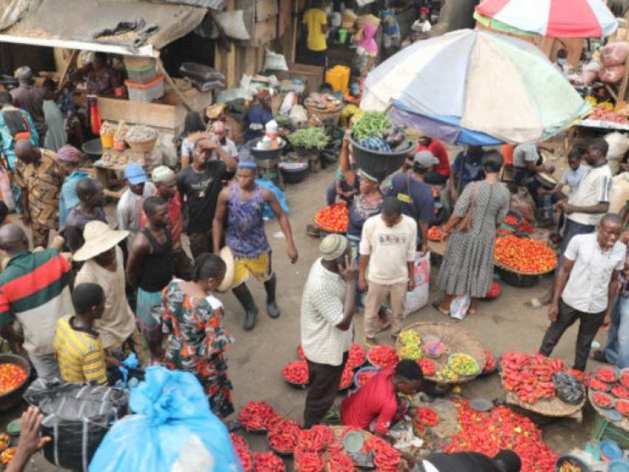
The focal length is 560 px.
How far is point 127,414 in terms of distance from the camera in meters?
3.45

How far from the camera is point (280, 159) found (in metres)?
10.3

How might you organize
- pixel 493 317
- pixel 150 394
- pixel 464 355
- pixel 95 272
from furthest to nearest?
pixel 493 317
pixel 464 355
pixel 95 272
pixel 150 394

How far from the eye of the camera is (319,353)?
15.0 feet

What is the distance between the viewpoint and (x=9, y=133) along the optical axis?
7.70 meters

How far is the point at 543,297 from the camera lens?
24.2 ft

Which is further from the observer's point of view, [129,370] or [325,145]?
[325,145]

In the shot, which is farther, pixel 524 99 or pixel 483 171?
pixel 483 171

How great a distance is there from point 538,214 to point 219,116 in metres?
5.35

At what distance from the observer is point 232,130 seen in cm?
1023

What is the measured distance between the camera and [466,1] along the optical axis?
71.8 ft

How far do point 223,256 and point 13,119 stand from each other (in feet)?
13.5

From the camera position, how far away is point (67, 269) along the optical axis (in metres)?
4.59

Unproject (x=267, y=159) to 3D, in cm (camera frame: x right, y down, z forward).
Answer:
(-79, -129, 940)

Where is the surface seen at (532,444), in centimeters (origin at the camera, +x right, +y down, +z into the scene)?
(187, 179, 482)

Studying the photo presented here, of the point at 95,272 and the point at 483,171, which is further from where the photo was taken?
the point at 483,171

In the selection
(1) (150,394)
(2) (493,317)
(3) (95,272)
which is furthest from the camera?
(2) (493,317)

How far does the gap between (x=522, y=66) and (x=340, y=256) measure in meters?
3.85

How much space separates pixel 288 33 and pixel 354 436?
1140 centimetres

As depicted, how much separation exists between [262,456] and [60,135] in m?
7.01

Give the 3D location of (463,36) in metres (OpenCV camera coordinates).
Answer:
(1.79, -2.39, 6.72)

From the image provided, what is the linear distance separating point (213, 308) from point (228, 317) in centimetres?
266

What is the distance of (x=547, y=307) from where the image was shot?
726 cm
